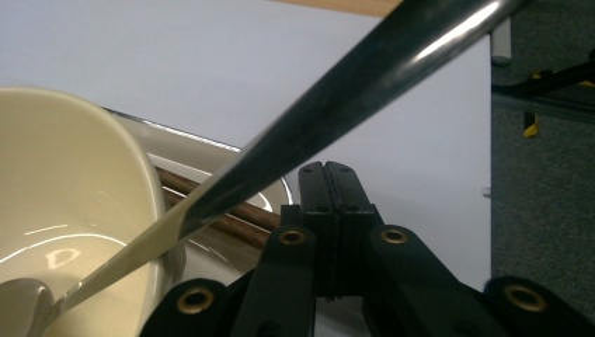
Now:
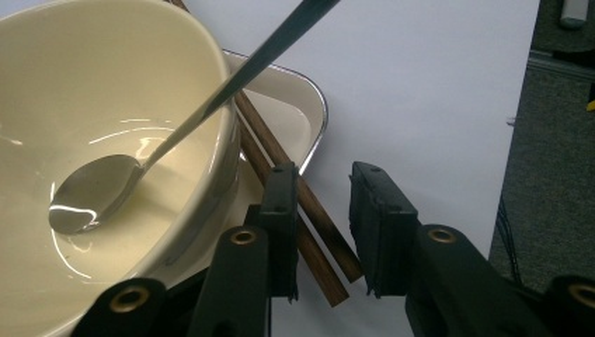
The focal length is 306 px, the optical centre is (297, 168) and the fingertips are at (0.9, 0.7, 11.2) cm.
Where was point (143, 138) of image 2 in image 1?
[53, 252]
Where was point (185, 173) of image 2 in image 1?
[120, 291]
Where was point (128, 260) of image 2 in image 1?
out of view
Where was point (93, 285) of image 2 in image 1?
out of view
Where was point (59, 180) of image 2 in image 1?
out of view
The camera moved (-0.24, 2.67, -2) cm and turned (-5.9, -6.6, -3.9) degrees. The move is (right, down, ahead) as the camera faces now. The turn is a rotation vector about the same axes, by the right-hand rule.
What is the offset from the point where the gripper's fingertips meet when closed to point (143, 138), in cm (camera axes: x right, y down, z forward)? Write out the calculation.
In image 1: (53, 252)
Lens distortion: small
Without the rotation = (53, 252) rotated by (5.9, 6.6, 3.9) degrees = (106, 200)
Disparity in y = 200 − 138 = 62 px
Pixels from centre = 200 − 168 = 32 px
Depth = (focal length × move down − pixels from centre × move ahead) / disparity = (306 × 2.67 − 32 × (-2)) / 62 = (817.02 − (-64)) / 62 = 881.02 / 62 = 14.2 cm
Right of the camera = (x − centre x) × depth / focal length = (143 − 297) × 14.2 / 306 = -7.1 cm
Down from the camera = (y − centre y) × depth / focal length = (138 − 168) × 14.2 / 306 = -1.4 cm
Offset = (right, down, depth) − fingertips = (-7.1, -1.4, 14.2) − (0.9, 0.7, 11.2) = (-8.0, -2.1, 3.0) cm
Would the fingertips close on that exact spot? no
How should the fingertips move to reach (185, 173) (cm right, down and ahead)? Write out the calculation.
In image 1: (120, 291)
Lens distortion: small
Without the rotation = (120, 291) rotated by (5.9, 6.6, 3.9) degrees = (163, 240)
Disparity in y = 240 − 173 = 67 px
Pixels from centre = 240 − 168 = 72 px
Depth = (focal length × move down − pixels from centre × move ahead) / disparity = (306 × 2.67 − 72 × (-2)) / 67 = (817.02 − (-144)) / 67 = 961.02 / 67 = 14.3 cm
Right of the camera = (x − centre x) × depth / focal length = (185 − 297) × 14.3 / 306 = -5.2 cm
Down from the camera = (y − centre y) × depth / focal length = (173 − 168) × 14.3 / 306 = 0.2 cm
Offset = (right, down, depth) − fingertips = (-5.2, 0.2, 14.3) − (0.9, 0.7, 11.2) = (-6.1, -0.5, 3.1) cm
Would the fingertips close on that exact spot? no
